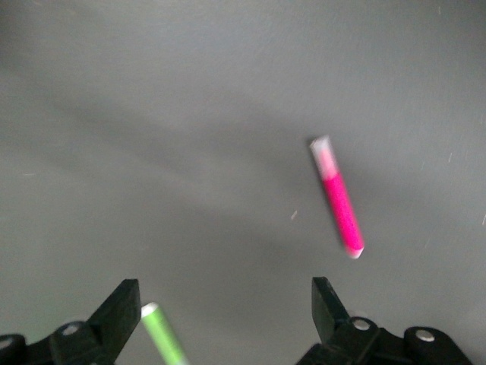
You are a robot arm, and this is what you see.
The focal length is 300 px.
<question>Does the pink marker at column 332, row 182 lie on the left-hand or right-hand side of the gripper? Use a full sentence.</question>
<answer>The side of the gripper that the pink marker at column 332, row 182 is on is the right.</answer>
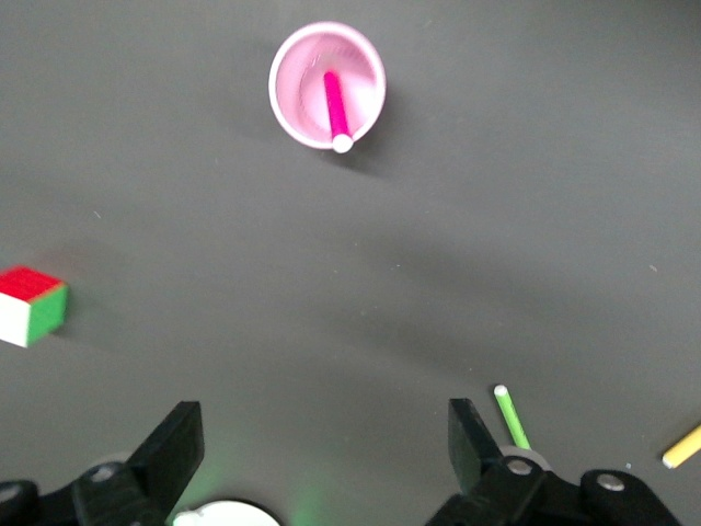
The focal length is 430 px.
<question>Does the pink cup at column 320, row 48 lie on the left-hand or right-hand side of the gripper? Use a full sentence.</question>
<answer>The side of the gripper that the pink cup at column 320, row 48 is on is the left.</answer>
